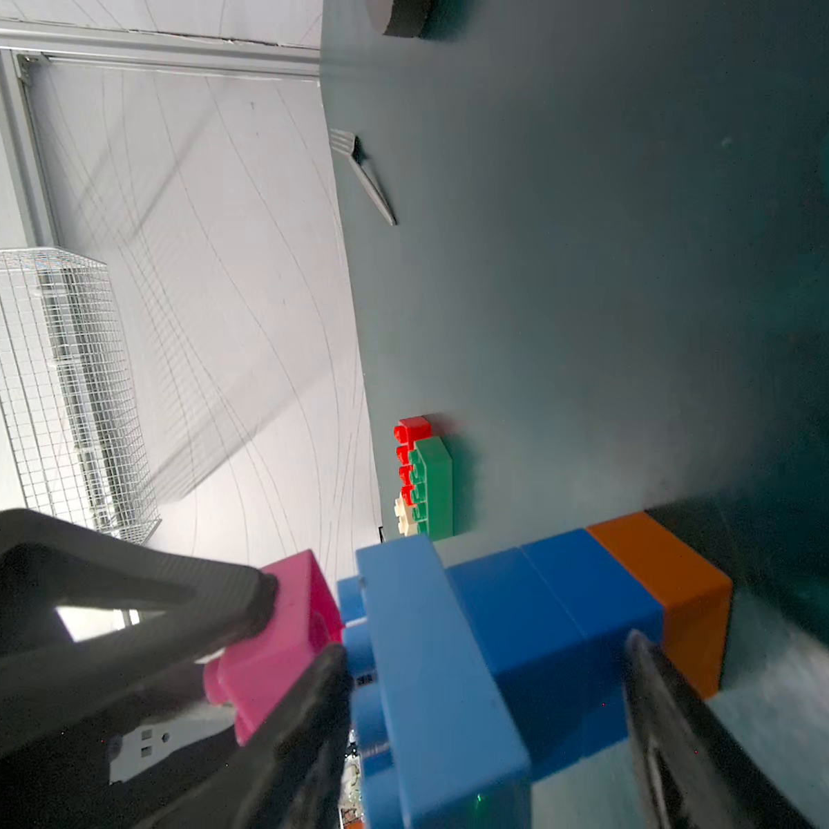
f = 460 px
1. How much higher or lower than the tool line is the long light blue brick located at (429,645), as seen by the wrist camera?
Offset is 16 mm up.
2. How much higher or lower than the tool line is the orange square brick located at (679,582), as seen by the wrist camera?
Offset is 10 mm up.
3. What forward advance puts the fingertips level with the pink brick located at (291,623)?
Close to 10 mm.
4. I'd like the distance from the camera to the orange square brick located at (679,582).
I'd say 103 mm.
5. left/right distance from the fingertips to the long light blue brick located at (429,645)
I'd say 8 mm left.
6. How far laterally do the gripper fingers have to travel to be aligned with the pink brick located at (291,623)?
Approximately 40 mm left.
